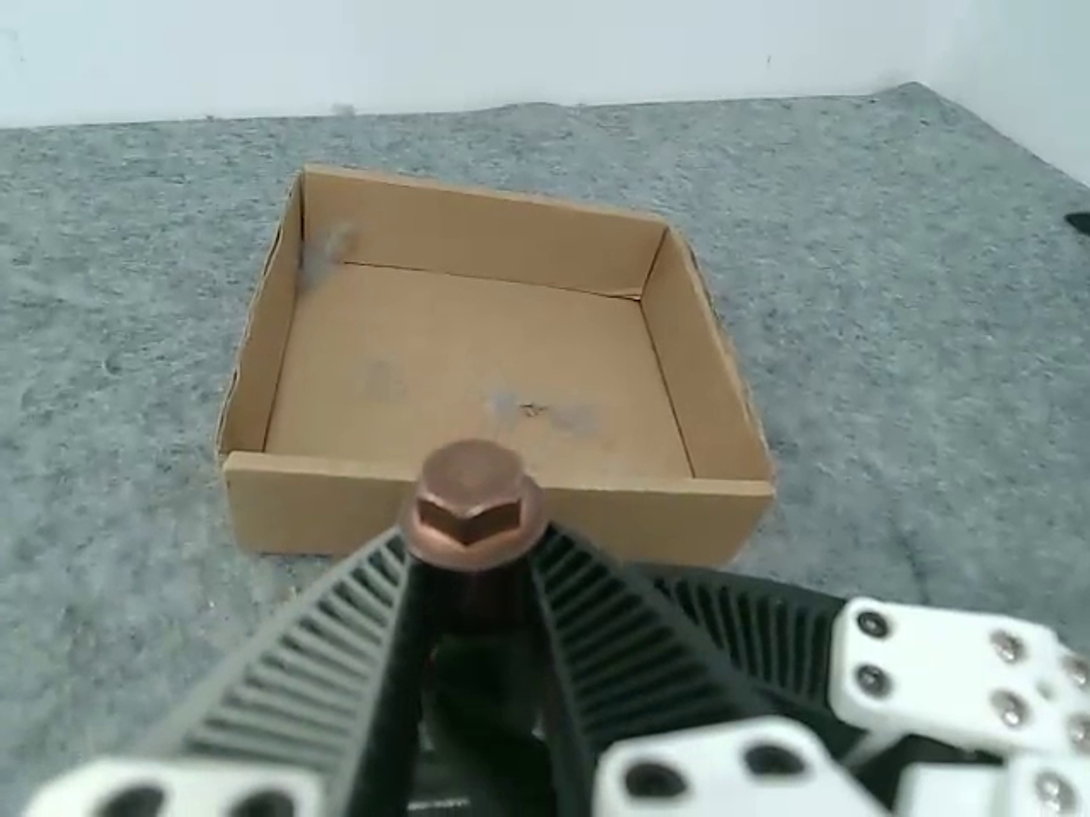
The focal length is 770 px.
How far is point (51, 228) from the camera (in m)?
0.375
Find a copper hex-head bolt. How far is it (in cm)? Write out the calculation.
Position in the image: (474, 514)
Edge pixels: (418, 483), (540, 537)
Size in the image = sqrt((540 - 418)^2 + (537 - 483)^2) = 133 px
Real size: about 2.0 cm
Depth = focal length * real size / size in the image = 770 * 2.0 / 133 = 11.6 cm
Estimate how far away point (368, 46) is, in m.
0.484
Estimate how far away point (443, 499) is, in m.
0.111
